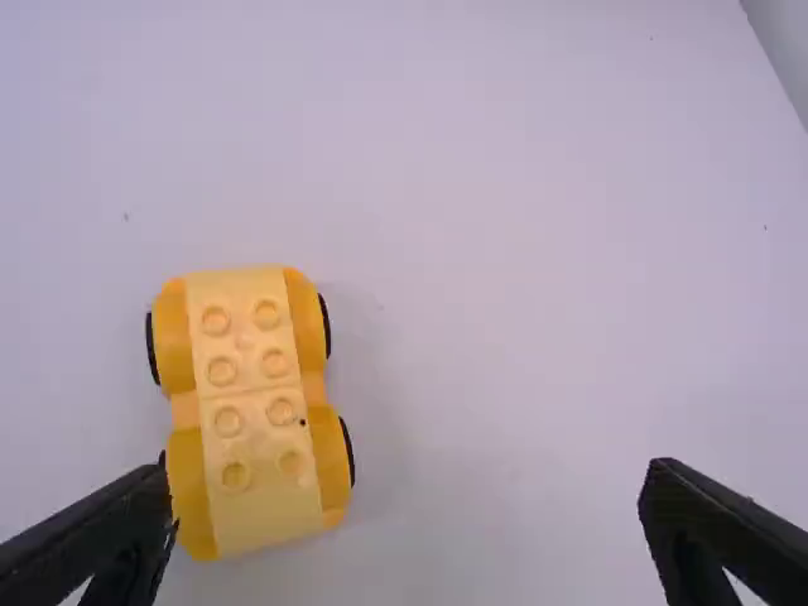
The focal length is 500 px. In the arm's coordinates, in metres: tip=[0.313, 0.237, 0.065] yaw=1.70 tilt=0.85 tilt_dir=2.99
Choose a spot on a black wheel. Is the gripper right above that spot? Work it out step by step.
Black wheel: at (149, 335)
Spot straight below the gripper: (342, 490)
Offset right in the image ≈ -0.066 m
Offset up in the image ≈ 0.049 m
Image right, in the arm's axes = (cos(yaw), sin(yaw)) = (cos(1.70), sin(1.70)) = (-0.129, 0.992)
Image up, in the arm's axes = (-sin(yaw), cos(yaw)) = (-0.992, -0.129)
Move = offset right × image right + offset up × image up = -0.066 × (-0.129, 0.992) + 0.049 × (-0.992, -0.129) = (-0.040, -0.072) m
New position = tip + move = (0.313, 0.237) + (-0.040, -0.072) = (0.273, 0.165) m
Distance to move = √((-0.040)² + (-0.072)²) = 0.082 m
Lined up (within 0.02 m)? 0.082 ≥ 0.02, so no
